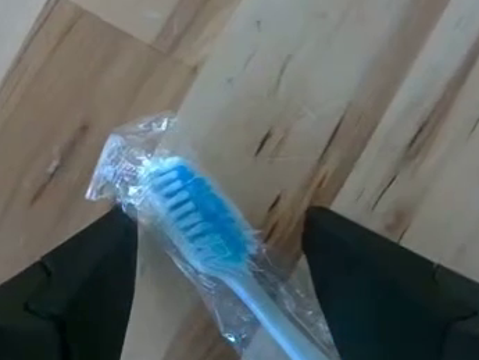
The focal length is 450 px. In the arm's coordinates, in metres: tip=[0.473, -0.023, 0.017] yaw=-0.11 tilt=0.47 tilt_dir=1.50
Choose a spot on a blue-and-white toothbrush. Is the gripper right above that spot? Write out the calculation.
Blue-and-white toothbrush: at (207, 227)
Where the gripper would land: (221, 230)
Error right in the picture: about -0.004 m
Error up in the picture: about 0.001 m
Picture right, in the arm's axes = (cos(yaw), sin(yaw)) = (cos(-0.11), sin(-0.11)) = (0.994, -0.110)
Picture up, in the arm's axes = (-sin(yaw), cos(yaw)) = (0.110, 0.994)
Move = error right * picture right + error up * picture up = -0.004 * (0.994, -0.110) + 0.001 * (0.110, 0.994) = (-0.004, 0.001) m
Target = tip + move = (0.473, -0.023) + (-0.004, 0.001) = (0.469, -0.022) m
Distance to move = sqrt((-0.004)^2 + 0.001^2) = 0.004 m
Lined up (within 0.02 m)? 0.004 < 0.02, so yes
